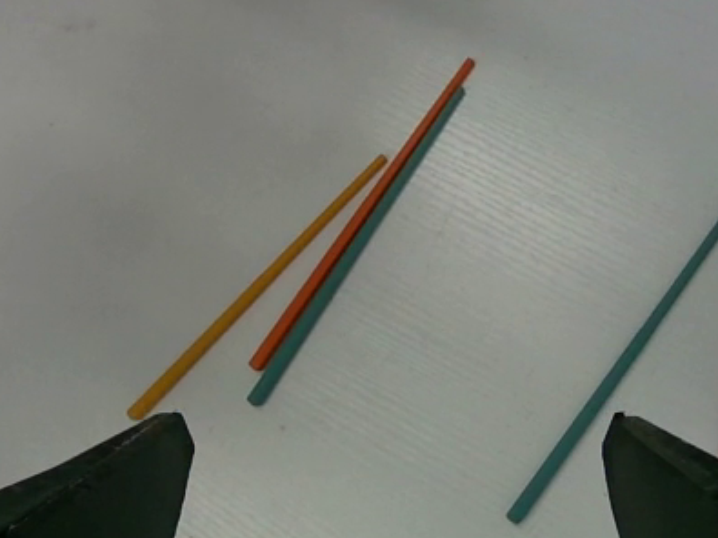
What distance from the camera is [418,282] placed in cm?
34.5

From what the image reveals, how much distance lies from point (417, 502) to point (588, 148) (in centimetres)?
18.3

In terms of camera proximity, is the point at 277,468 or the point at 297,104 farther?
the point at 297,104

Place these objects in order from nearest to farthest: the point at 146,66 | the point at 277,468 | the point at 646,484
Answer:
the point at 646,484, the point at 277,468, the point at 146,66

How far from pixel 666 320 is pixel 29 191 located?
0.35 meters

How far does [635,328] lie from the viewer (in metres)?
0.31

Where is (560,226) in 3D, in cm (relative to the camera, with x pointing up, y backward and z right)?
(1.9, -33.1, 9.4)

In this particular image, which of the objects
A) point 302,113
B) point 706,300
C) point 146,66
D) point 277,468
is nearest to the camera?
point 706,300

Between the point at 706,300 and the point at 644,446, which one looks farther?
the point at 706,300

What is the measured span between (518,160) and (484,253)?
0.156 feet

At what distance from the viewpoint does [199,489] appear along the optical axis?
357 millimetres

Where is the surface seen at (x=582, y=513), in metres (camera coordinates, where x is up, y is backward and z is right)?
(-0.107, -0.301, 0.098)

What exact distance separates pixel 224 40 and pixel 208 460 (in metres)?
0.23

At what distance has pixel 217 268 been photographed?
14.94 inches

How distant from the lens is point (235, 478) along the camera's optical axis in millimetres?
352

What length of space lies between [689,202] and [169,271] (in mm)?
260

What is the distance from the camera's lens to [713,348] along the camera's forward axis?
29.9cm

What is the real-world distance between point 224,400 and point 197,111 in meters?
0.16

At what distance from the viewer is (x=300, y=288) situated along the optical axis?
1.189 feet

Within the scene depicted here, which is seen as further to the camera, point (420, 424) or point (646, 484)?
point (420, 424)

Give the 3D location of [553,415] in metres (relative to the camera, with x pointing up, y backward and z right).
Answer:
(-0.066, -0.313, 0.087)

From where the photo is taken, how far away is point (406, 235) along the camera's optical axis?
1.156ft

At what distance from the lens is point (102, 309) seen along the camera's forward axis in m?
0.40
